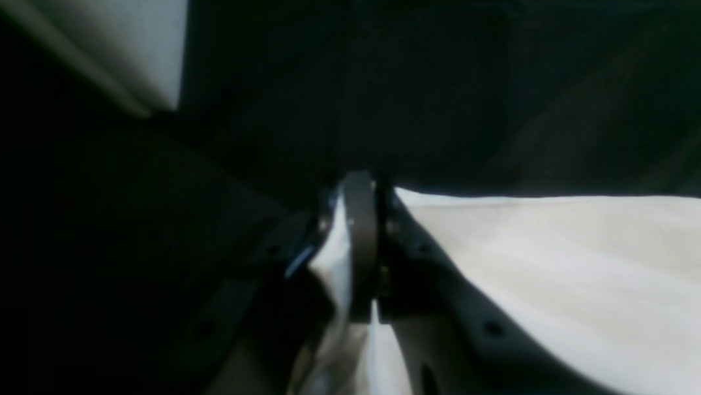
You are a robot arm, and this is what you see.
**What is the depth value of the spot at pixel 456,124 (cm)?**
18.9 centimeters

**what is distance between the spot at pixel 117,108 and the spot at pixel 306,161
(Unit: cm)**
9.7 centimeters

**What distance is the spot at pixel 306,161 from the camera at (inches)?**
7.2 inches

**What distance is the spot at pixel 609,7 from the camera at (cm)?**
20.5 centimeters

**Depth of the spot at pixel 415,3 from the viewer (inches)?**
7.9 inches

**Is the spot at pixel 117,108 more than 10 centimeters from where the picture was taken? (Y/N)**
Y

